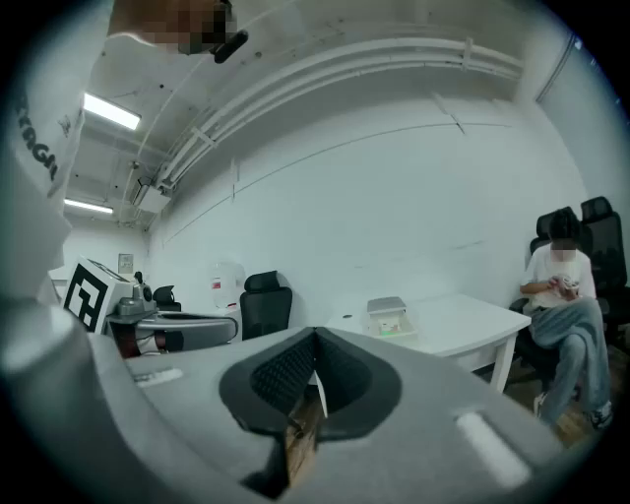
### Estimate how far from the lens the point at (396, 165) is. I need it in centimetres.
101.0 centimetres

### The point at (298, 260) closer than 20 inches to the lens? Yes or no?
no

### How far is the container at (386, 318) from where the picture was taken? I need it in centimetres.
65.3 centimetres

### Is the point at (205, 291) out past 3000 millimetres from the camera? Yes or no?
no

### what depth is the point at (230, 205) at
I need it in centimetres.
157.3 centimetres

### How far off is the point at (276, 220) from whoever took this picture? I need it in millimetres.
1325 millimetres

